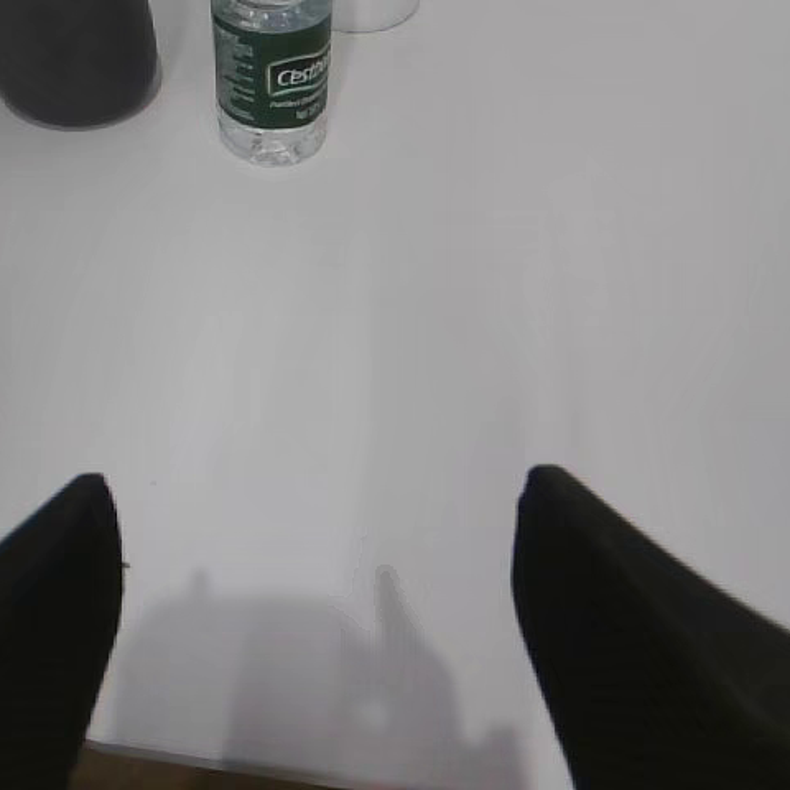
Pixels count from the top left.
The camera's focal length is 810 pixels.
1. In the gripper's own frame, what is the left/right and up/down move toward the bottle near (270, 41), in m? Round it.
Left: 0.02 m and up: 0.05 m.
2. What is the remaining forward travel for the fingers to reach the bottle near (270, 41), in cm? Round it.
29 cm.
